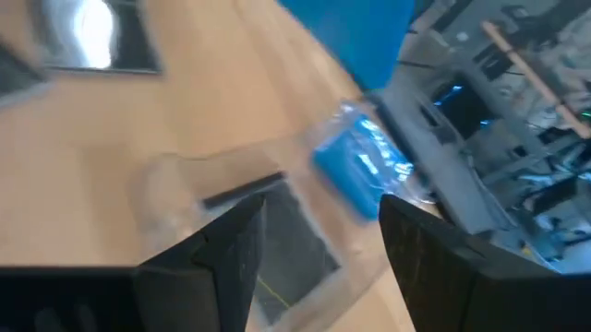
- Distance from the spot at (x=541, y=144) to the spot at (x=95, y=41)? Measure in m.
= 3.27
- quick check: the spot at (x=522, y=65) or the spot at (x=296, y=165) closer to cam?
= spot at (x=296, y=165)
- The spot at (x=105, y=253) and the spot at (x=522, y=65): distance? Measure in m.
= 3.45
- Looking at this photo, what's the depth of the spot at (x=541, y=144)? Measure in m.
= 2.58
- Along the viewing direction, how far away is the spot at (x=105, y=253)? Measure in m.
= 0.25
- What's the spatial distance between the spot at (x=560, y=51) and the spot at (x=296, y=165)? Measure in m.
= 3.44
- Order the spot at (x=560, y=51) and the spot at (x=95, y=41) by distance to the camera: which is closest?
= spot at (x=95, y=41)
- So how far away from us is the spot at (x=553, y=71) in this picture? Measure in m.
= 2.66
